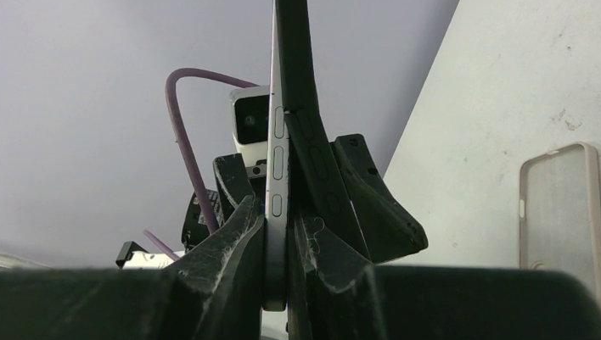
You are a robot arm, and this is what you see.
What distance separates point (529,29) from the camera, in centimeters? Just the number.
47.9
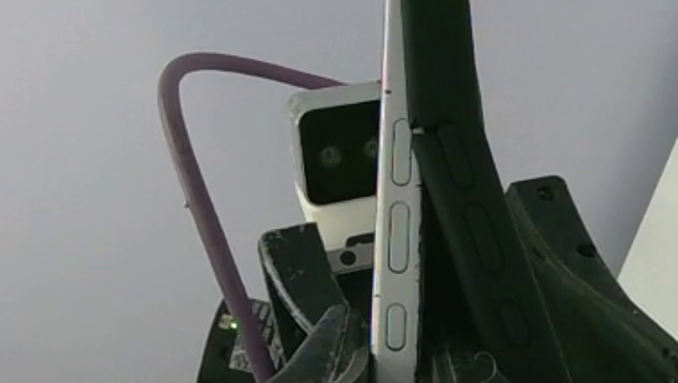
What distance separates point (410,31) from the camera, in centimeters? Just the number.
13.2
